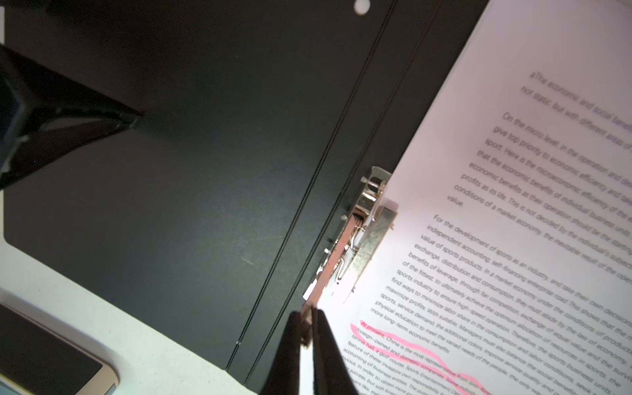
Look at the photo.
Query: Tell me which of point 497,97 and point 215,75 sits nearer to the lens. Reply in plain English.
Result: Point 497,97, I think.
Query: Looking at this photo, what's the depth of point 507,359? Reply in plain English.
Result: Roughly 148 millimeters from the viewpoint.
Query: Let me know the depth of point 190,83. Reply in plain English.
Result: Depth: 141 millimeters.
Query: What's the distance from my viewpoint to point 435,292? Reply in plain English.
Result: The depth is 144 millimeters.
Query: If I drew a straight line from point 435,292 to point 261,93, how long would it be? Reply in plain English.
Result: My estimate is 162 millimeters.
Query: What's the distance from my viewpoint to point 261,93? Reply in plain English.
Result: Depth: 135 millimeters.
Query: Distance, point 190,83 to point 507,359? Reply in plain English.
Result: My estimate is 269 millimeters.
